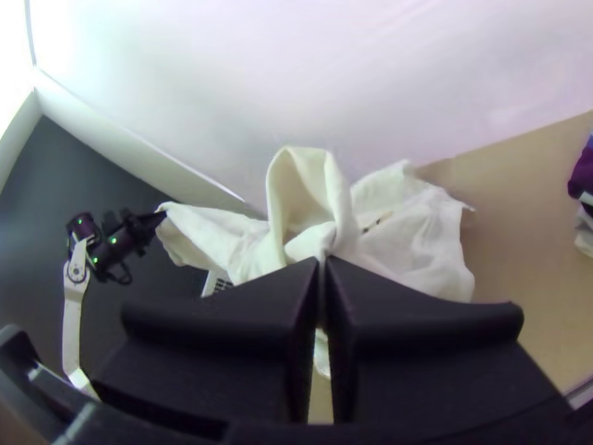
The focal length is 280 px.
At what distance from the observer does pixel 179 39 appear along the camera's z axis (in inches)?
20.39

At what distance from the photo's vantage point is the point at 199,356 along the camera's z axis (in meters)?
0.04

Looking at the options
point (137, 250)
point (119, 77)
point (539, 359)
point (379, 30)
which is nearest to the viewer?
point (539, 359)

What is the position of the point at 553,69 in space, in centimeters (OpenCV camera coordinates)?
(46.0, -26.2, 29.1)

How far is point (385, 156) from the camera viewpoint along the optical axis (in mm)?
707

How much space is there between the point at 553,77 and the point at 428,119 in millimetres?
302

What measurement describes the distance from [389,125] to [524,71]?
33.6 centimetres

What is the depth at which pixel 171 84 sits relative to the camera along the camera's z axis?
0.67 m

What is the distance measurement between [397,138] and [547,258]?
1.508 ft

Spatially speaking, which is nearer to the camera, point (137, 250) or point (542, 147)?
point (542, 147)

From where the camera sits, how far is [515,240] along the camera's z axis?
30.7 centimetres

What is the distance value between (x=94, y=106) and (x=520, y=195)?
1.38m

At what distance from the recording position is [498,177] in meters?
0.36

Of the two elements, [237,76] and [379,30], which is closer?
[379,30]

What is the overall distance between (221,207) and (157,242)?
0.45 m

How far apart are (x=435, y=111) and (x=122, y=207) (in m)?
1.61

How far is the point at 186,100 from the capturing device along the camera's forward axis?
726 mm

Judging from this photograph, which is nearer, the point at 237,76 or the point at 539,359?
the point at 539,359

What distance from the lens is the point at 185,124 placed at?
2.765 feet

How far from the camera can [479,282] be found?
333 mm

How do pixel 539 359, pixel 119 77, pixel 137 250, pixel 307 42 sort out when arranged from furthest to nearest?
pixel 119 77
pixel 137 250
pixel 307 42
pixel 539 359

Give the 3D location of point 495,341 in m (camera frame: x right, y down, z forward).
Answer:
(0.034, 0.022, 0.037)

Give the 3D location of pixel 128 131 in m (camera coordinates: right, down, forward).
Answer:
(-0.717, -0.355, 0.996)
